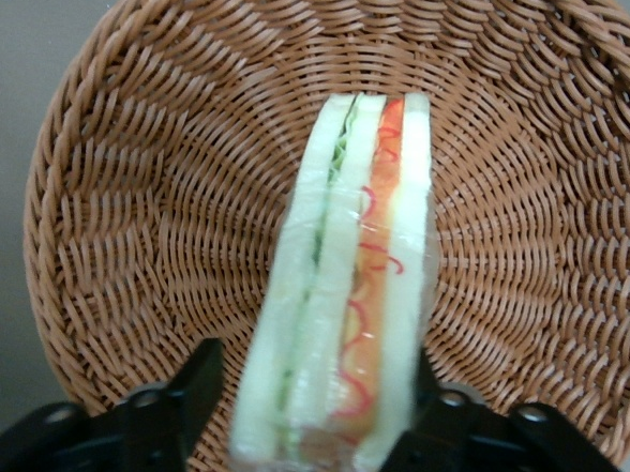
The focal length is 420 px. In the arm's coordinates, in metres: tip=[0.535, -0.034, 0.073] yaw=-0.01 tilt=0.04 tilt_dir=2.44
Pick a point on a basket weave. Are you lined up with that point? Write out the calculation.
Basket weave: pixel (139, 226)
Spot straight below the gripper: (314, 353)
Gap right in the image ≈ -0.098 m
Gap up in the image ≈ 0.042 m
Image right, in the arm's axes = (cos(yaw), sin(yaw)) = (cos(-0.01), sin(-0.01)) = (1.000, -0.010)
Image up, in the arm's axes = (-sin(yaw), cos(yaw)) = (0.010, 1.000)
Move = gap right × image right + gap up × image up = -0.098 × (1.000, -0.010) + 0.042 × (0.010, 1.000) = (-0.098, 0.043) m
Goal = tip + move = (0.535, -0.034) + (-0.098, 0.043) = (0.437, 0.009) m
Distance to move = √((-0.098)² + 0.043²) = 0.107 m
Lined up (within 0.02 m)? 0.107 ≥ 0.02, so no
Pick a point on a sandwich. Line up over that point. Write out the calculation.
Sandwich: pixel (359, 268)
Spot straight below the gripper: (314, 353)
Gap right in the image ≈ 0.018 m
Gap up in the image ≈ 0.040 m
Image right, in the arm's axes = (cos(yaw), sin(yaw)) = (cos(-0.01), sin(-0.01)) = (1.000, -0.010)
Image up, in the arm's axes = (-sin(yaw), cos(yaw)) = (0.010, 1.000)
Move = gap right × image right + gap up × image up = 0.018 × (1.000, -0.010) + 0.040 × (0.010, 1.000) = (0.018, 0.040) m
Goal = tip + move = (0.535, -0.034) + (0.018, 0.040) = (0.553, 0.006) m
Distance to move = √(0.018² + 0.040²) = 0.044 m
Lined up already (within 0.02 m)? 0.044 ≥ 0.02, so no
